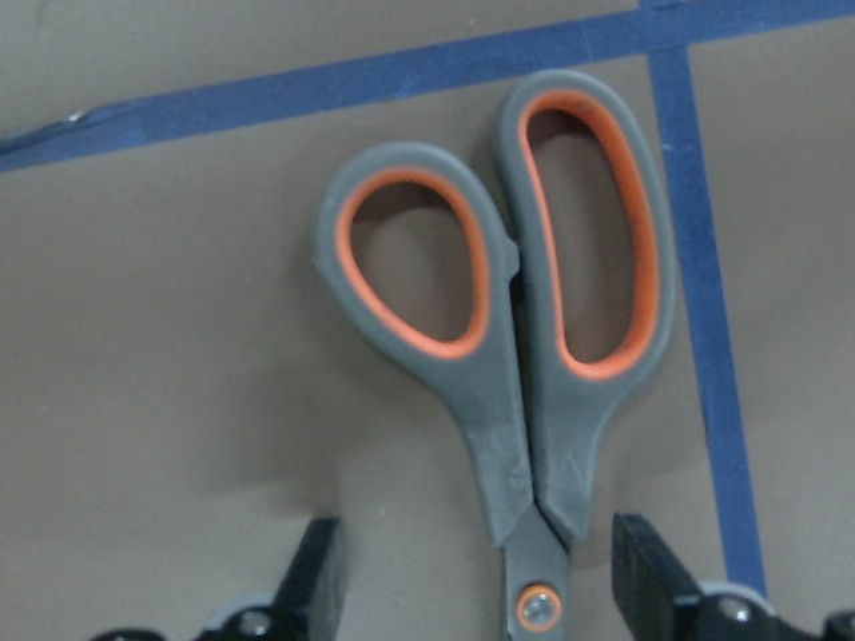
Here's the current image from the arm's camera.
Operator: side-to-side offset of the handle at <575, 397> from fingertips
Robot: Around 21 mm to the right.
